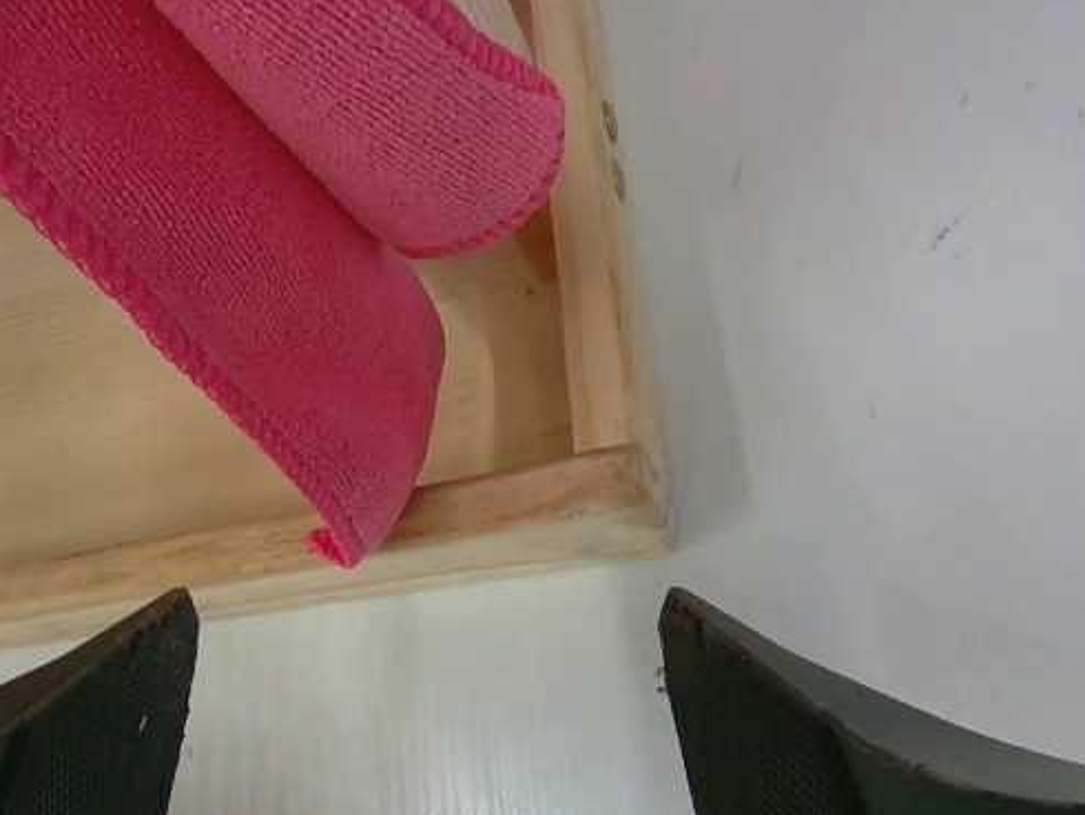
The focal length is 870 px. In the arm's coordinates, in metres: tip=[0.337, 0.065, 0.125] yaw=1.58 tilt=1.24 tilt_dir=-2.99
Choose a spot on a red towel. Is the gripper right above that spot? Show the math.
Red towel: pixel (45, 63)
Where the gripper would land: (586, 687)
Gap right in the image ≈ -0.015 m
Gap up in the image ≈ 0.053 m
Image right, in the arm's axes = (cos(yaw), sin(yaw)) = (cos(1.58), sin(1.58)) = (-0.009, 1.000)
Image up, in the arm's axes = (-sin(yaw), cos(yaw)) = (-1.000, -0.009)
Move = gap right * image right + gap up * image up = -0.015 * (-0.009, 1.000) + 0.053 * (-1.000, -0.009) = (-0.053, -0.015) m
Target = tip + move = (0.337, 0.065) + (-0.053, -0.015) = (0.284, 0.050) m
Length of the move = sqrt((-0.053)^2 + (-0.015)^2) = 0.055 m
Lined up (within 0.02 m)? 0.055 >= 0.02, so no
